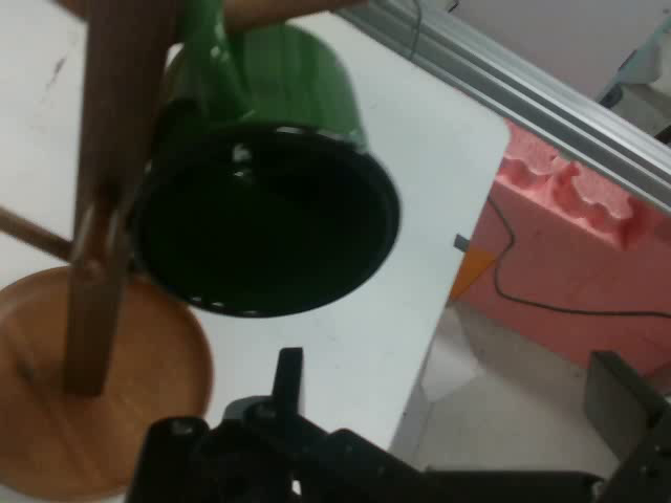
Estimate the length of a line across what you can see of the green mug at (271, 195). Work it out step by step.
Actual size ≈ 10.7 cm
Edge pixels: (242, 315), (311, 34)
Size in the image = √((311 − 242)² + (315 − 34)²) = 289 px
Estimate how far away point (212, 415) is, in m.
0.405
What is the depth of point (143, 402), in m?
0.392
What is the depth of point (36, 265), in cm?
42.6
